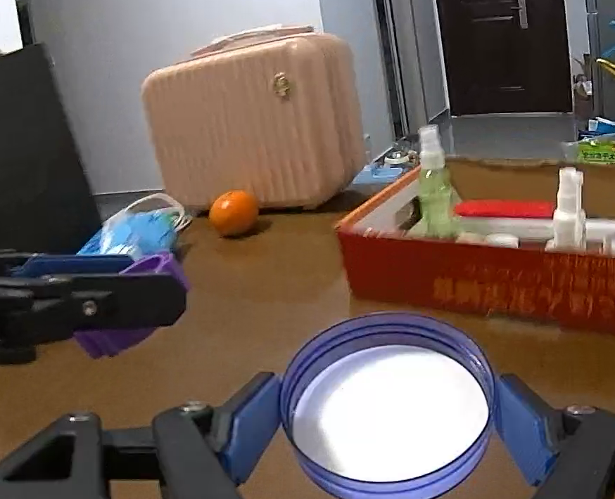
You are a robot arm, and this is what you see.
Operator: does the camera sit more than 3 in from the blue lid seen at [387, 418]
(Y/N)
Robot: Y
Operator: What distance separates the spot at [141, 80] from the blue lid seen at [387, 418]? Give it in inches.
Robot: roughly 148.6 in
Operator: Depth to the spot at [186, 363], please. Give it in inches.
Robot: roughly 17.0 in
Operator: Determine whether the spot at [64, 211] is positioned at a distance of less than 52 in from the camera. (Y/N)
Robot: Y
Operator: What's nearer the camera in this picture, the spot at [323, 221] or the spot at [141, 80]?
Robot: the spot at [323, 221]
